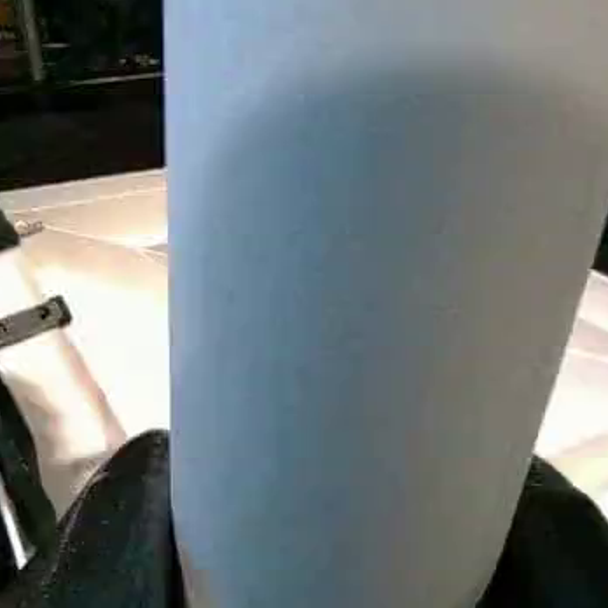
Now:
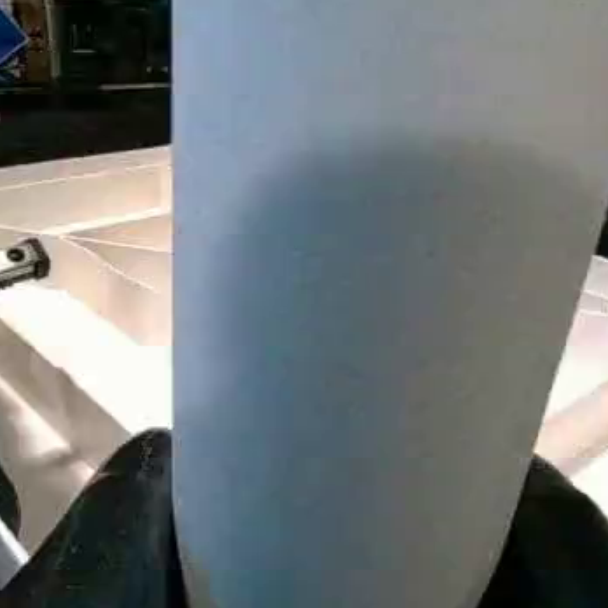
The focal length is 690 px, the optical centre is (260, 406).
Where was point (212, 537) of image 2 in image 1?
on the gripper
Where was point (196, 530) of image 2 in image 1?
on the gripper
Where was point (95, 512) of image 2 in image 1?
on the gripper
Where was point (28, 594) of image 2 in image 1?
on the gripper
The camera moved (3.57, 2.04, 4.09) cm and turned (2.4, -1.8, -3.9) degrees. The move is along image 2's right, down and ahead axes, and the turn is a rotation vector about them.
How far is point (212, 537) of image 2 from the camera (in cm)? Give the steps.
In image 1: it moves with the camera, so can't triangulate
Estimated depth ≈ 6.6 cm
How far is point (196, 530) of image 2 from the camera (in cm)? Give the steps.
In image 1: it moves with the camera, so can't triangulate
Estimated depth ≈ 6.8 cm
